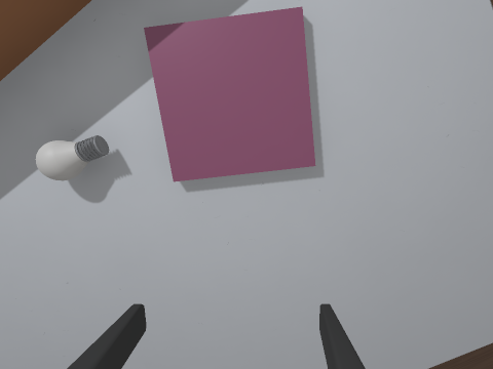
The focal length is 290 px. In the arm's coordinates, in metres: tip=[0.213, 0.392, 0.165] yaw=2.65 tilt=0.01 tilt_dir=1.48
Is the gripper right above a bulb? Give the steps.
Bulb: pixel (69, 157)
Spot straight below the gripper: (252, 218)
Gap right in the image: about -0.112 m
Gap up in the image: about 0.049 m
Image right, in the arm's axes = (cos(yaw), sin(yaw)) = (cos(2.65), sin(2.65)) = (-0.882, 0.472)
Image up, in the arm's axes = (-sin(yaw), cos(yaw)) = (-0.472, -0.882)
Move = gap right * image right + gap up * image up = -0.112 * (-0.882, 0.472) + 0.049 * (-0.472, -0.882) = (0.076, -0.096) m
Goal = tip + move = (0.213, 0.392) + (0.076, -0.096) = (0.289, 0.296) m
Length of the move = sqrt(0.076^2 + (-0.096)^2) = 0.122 m
Lined up (within 0.02 m)? 0.122 >= 0.02, so no
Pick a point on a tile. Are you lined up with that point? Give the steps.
Tile: pixel (233, 93)
Spot straight below the gripper: (252, 218)
Gap right in the image: about -0.009 m
Gap up in the image: about 0.087 m
Image right, in the arm's axes = (cos(yaw), sin(yaw)) = (cos(2.65), sin(2.65)) = (-0.882, 0.472)
Image up, in the arm's axes = (-sin(yaw), cos(yaw)) = (-0.472, -0.882)
Move = gap right * image right + gap up * image up = -0.009 * (-0.882, 0.472) + 0.087 * (-0.472, -0.882) = (-0.033, -0.081) m
Goal = tip + move = (0.213, 0.392) + (-0.033, -0.081) = (0.180, 0.311) m
Length of the move = sqrt((-0.033)^2 + (-0.081)^2) = 0.087 m
Lined up (within 0.02 m)? 0.087 >= 0.02, so no
